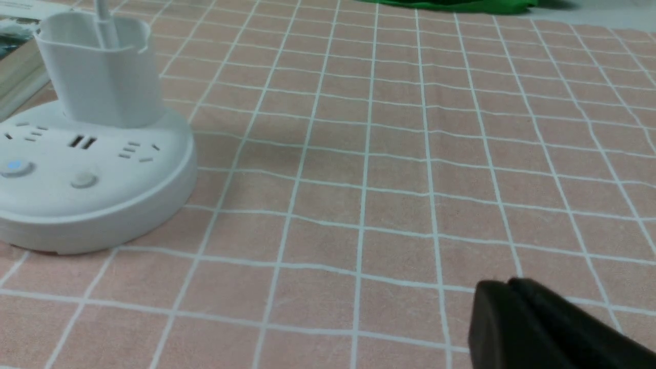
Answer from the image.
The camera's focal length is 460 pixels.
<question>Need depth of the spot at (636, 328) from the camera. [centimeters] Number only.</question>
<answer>26.4</answer>
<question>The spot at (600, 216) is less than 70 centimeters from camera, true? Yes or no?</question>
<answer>Yes.</answer>
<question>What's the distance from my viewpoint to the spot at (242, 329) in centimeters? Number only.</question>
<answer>24.4</answer>
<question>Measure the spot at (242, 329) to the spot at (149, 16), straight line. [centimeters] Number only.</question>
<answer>40.8</answer>
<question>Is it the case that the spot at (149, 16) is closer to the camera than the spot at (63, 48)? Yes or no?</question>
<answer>No.</answer>
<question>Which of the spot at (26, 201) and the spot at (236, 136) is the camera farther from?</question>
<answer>spot at (236, 136)</answer>
